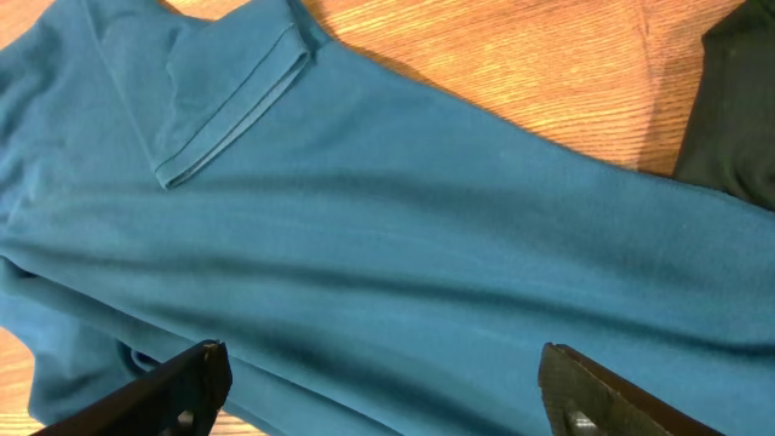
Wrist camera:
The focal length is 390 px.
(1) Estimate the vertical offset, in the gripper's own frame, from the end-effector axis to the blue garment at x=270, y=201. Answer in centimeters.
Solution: 4.2 centimeters down.
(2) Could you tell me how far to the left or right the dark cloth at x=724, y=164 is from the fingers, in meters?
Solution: 0.179 meters to the right.
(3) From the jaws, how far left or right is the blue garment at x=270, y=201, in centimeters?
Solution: 8.7 centimeters to the left.
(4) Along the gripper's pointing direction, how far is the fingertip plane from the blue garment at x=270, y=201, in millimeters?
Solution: ~203 millimeters.
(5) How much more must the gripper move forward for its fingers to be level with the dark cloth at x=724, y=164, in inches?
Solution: ~5.0 inches.
